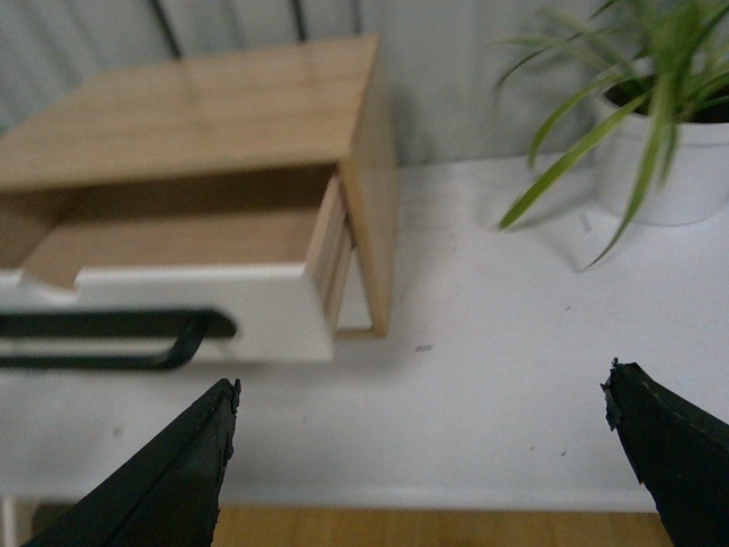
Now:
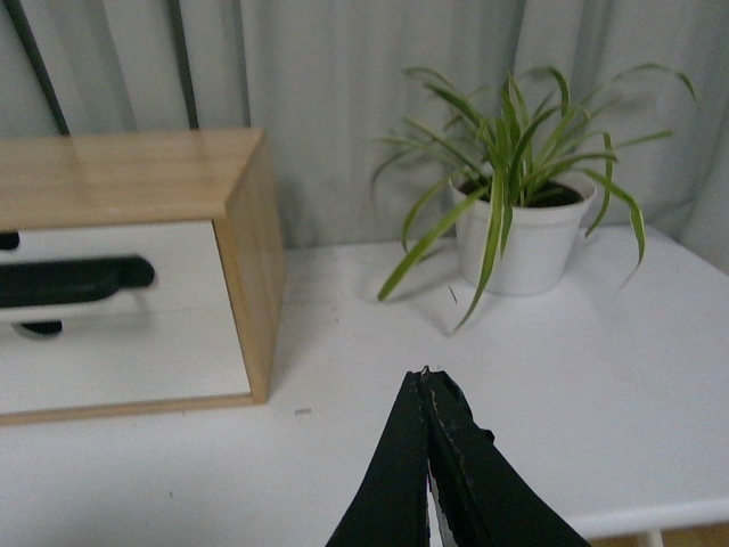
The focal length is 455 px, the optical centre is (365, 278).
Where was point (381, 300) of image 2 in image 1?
[503, 227]
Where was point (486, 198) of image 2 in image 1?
[643, 111]
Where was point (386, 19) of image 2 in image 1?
out of view
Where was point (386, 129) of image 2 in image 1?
[518, 24]
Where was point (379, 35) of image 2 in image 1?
out of view
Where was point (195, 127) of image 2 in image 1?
[305, 37]
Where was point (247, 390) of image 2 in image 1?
[369, 324]
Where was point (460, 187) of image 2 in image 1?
[606, 94]
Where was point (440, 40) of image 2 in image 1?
out of view
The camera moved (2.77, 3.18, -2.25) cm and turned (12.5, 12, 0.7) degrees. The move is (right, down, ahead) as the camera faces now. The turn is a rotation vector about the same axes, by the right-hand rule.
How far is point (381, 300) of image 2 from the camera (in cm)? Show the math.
Same point in image 1: (503, 227)
Lens distortion: small
Without the rotation = (503, 227) rotated by (-12.5, -12, -0.7) degrees = (403, 326)
Shift in y = 326 − 300 = 26 px
Pixels from centre = 326 − 278 = 48 px
Depth = (focal length × move down − pixels from centre × move ahead) / shift = (455 × 3.18 − 48 × (-2.25)) / 26 = (1446.9 − (-108)) / 26 = 1554.9 / 26 = 59.8 cm
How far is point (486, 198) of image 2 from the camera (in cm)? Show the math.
Same point in image 1: (643, 111)
Lens distortion: small
Without the rotation = (643, 111) rotated by (-12.5, -12, -0.7) degrees = (514, 225)
Shift in x = 514 − 486 = 28 px
Pixels from centre = 514 − 365 = 149 px
Depth = (focal length × move right − pixels from centre × move ahead) / shift = (455 × 2.77 − 149 × (-2.25)) / 28 = (1260.35 − (-335.25)) / 28 = 1595.6 / 28 = 57.0 cm
